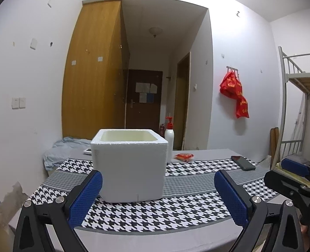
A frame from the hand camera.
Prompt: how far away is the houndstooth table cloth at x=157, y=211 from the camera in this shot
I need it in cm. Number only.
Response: 27.7

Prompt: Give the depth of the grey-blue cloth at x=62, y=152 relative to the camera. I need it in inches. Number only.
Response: 44.4

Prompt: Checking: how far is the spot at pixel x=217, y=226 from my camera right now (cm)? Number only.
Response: 21.3

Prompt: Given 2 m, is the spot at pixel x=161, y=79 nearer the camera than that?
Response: No

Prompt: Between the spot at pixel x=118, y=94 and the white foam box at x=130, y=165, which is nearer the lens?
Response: white foam box at x=130, y=165

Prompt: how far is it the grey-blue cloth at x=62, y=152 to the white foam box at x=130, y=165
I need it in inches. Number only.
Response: 48.9

